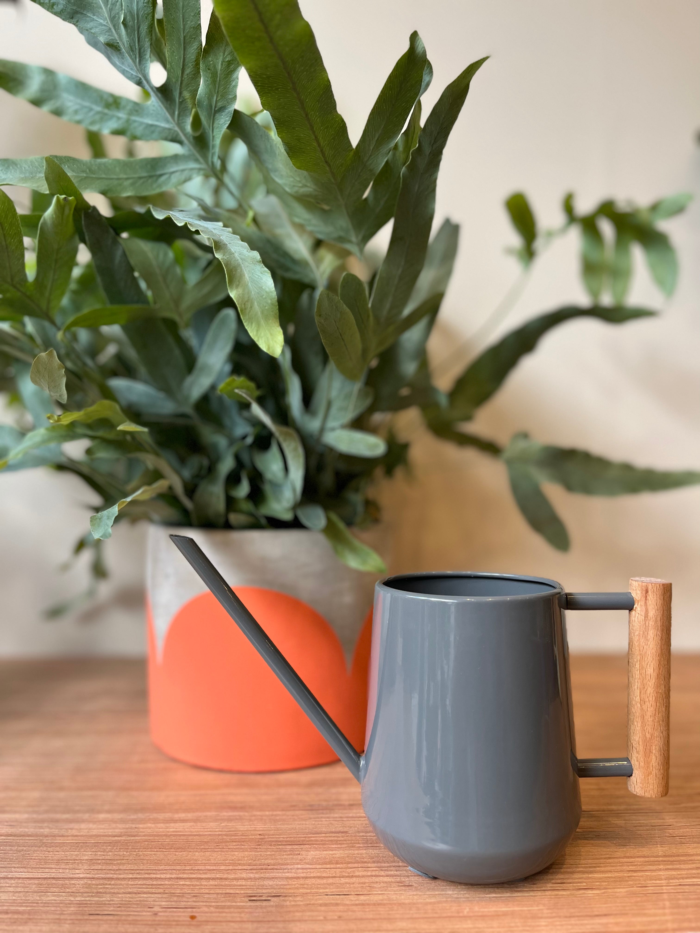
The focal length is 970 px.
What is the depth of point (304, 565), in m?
0.665
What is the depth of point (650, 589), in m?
0.531
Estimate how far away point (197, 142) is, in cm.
61.8
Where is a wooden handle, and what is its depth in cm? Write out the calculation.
Position in the image: (650, 685)
Endpoints: (648, 795), (650, 578)
Size in the image = sqrt((650 - 648)^2 + (795 - 578)^2) = 217 px
True size ≈ 11.9 cm
Distance from the camera = focal length * true size / size in the image = 970 * 11.9 / 217 = 53.2 cm
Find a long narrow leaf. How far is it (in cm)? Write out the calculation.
Position in the image: (418, 202)
Endpoints: (381, 322), (472, 63)
Size in the image = sqrt((472 - 381)^2 + (322 - 63)^2) = 275 px
True size ≈ 16.5 cm
Distance from the camera = focal length * true size / size in the image = 970 * 16.5 / 275 = 58.2 cm
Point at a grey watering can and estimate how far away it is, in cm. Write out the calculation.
Position in the image: (481, 714)
Endpoints: (175, 542), (667, 751)
Size in the image = sqrt((667 - 175)^2 + (751 - 542)^2) = 535 px
True size ≈ 28.4 cm
Distance from the camera = focal length * true size / size in the image = 970 * 28.4 / 535 = 51.5 cm
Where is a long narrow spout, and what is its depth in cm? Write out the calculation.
Position in the image: (269, 652)
Endpoints: (177, 535), (358, 779)
Size in the image = sqrt((358 - 177)^2 + (779 - 535)^2) = 304 px
True size ≈ 17.7 cm
Distance from the camera = focal length * true size / size in the image = 970 * 17.7 / 304 = 56.5 cm
